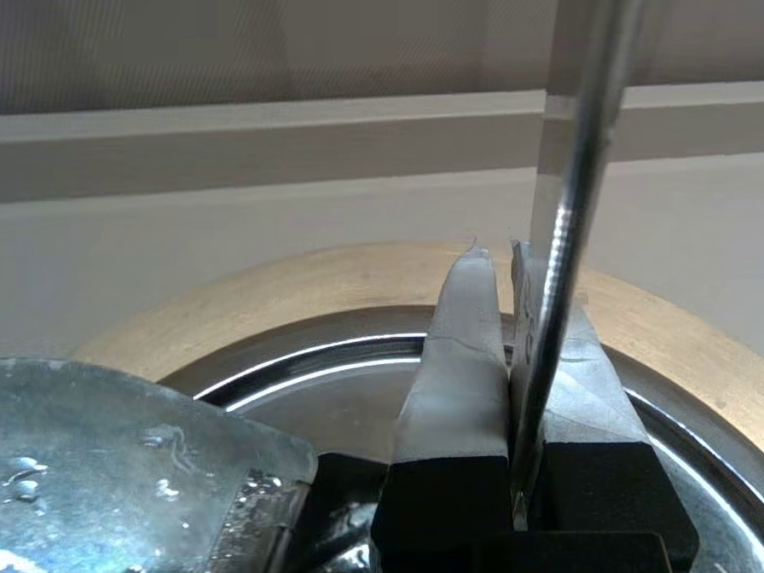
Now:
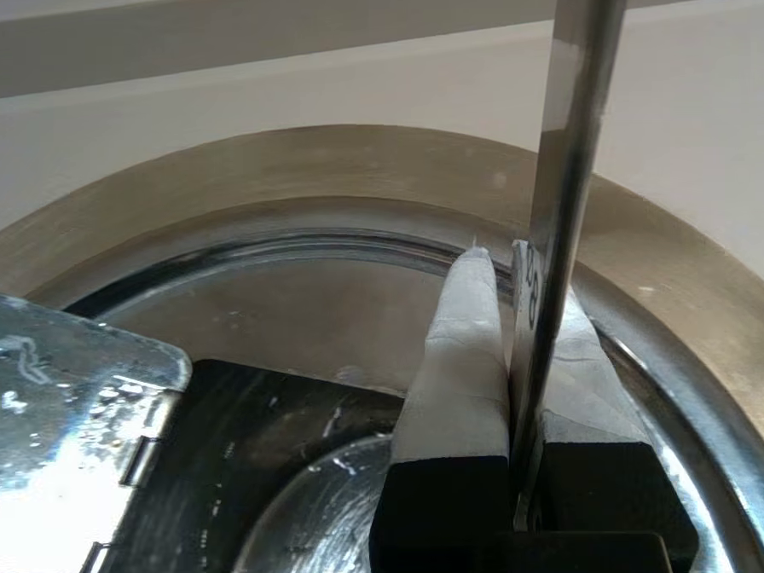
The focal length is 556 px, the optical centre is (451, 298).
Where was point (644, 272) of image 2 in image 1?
[718, 383]
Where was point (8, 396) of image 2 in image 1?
[162, 483]
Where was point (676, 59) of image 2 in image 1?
[711, 199]
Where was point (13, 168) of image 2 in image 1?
[119, 262]
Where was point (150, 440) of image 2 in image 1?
[286, 530]
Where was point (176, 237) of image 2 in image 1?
[296, 336]
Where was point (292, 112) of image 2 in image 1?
[384, 225]
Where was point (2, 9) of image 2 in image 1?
[135, 124]
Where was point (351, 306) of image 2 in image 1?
hidden
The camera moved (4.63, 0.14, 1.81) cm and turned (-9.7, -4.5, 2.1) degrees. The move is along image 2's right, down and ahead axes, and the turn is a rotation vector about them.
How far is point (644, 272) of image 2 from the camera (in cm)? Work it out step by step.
Match in image 1: (718, 383)
Lens distortion: small
Without the rotation = (718, 383) rotated by (9.7, 4.5, -2.1) degrees = (772, 279)
Disparity in x = 772 - 644 = 128 px
Pixels from centre = 772 - 451 = 321 px
Depth = (focal length × move right - pixels from centre × move ahead) / disparity = (556 × 4.63 - 321 × 1.81) / 128 = (2574.28 - 581.01) / 128 = 1993.27 / 128 = 15.6 cm
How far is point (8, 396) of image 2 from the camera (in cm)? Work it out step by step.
Match in image 1: (162, 483)
Lens distortion: small
Without the rotation = (162, 483) rotated by (9.7, 4.5, -2.1) degrees = (230, 387)
Disparity in x = 230 - 8 = 222 px
Pixels from centre = 230 - 451 = -221 px
Depth = (focal length × move right - pixels from centre × move ahead) / disparity = (556 × 4.63 - (-221) × 1.81) / 222 = (2574.28 - (-400.01)) / 222 = 2974.29 / 222 = 13.4 cm
